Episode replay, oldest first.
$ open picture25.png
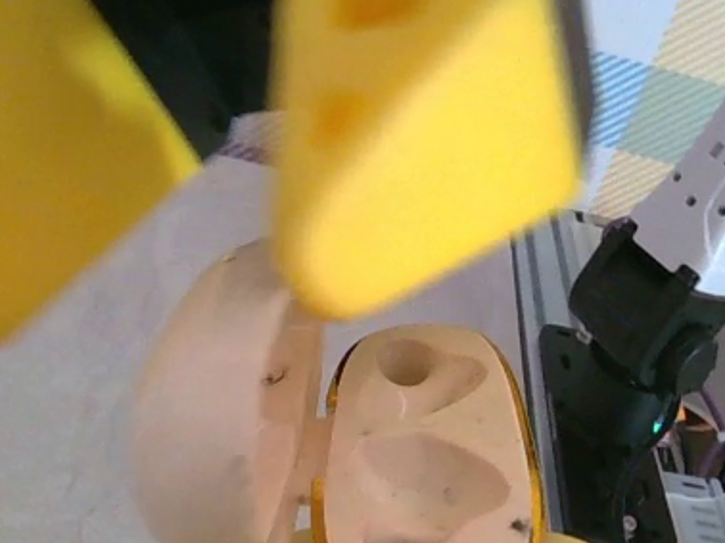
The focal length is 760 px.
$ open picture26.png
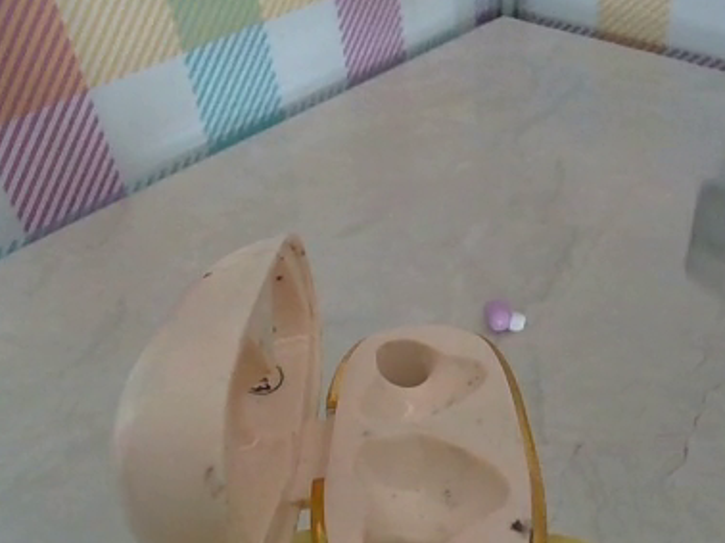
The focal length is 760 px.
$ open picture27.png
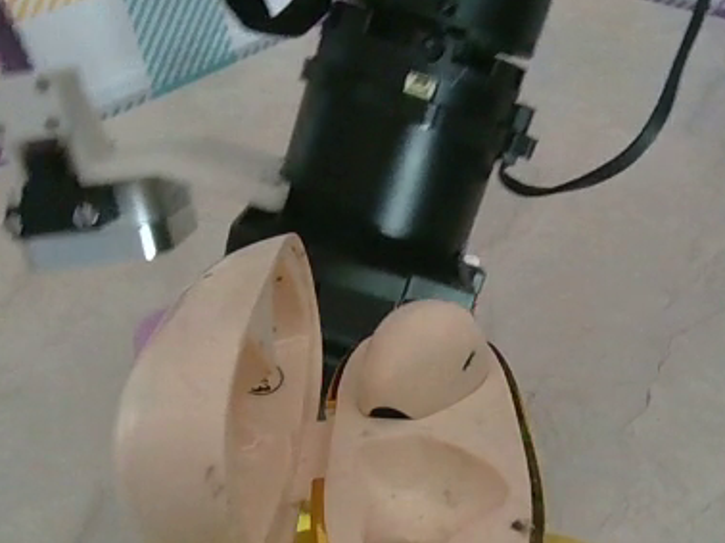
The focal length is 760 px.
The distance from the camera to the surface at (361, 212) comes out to 19 centimetres.
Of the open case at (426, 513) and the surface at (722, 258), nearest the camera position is the open case at (426, 513).
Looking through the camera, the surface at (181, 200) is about 22 centimetres away.
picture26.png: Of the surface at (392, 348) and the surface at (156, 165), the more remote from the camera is the surface at (156, 165).
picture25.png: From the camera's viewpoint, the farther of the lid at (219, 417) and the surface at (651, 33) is the surface at (651, 33).
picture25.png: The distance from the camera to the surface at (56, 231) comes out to 11 centimetres.
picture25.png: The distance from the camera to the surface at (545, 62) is 7 centimetres.
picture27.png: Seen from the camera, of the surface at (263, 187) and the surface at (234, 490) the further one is the surface at (263, 187).
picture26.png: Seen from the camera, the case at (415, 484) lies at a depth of 8 centimetres.
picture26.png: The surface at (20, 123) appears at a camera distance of 59 centimetres.
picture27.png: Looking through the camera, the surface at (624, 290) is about 40 centimetres away.
